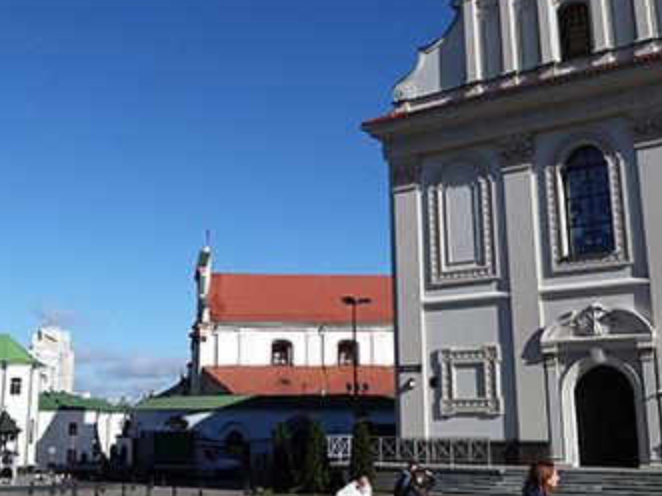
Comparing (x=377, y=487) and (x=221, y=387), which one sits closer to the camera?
(x=377, y=487)

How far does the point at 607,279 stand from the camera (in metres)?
28.1

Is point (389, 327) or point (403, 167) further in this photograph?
point (389, 327)

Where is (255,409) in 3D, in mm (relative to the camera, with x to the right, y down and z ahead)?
(-4911, 10029, 53661)

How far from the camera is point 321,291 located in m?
69.8

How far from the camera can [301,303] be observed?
225ft

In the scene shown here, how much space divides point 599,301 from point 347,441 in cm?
1086

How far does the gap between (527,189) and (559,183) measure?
3.33 feet

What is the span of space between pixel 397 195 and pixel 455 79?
4.79 meters

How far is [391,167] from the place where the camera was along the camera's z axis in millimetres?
32471

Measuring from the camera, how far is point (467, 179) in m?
31.1

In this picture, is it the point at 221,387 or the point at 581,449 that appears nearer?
the point at 581,449

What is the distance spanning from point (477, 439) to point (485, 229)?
7.01 m

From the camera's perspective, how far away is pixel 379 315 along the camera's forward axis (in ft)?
223

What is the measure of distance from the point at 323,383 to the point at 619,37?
37.7 meters

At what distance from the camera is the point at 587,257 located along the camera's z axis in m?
28.6

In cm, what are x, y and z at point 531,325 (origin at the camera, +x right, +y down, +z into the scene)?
(627, 244, 2862)

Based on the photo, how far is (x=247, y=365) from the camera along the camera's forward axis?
65.7m

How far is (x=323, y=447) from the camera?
1206 inches

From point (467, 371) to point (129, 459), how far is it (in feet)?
134

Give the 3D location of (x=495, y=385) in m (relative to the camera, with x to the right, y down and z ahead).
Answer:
(5.20, 4.44, 28.99)
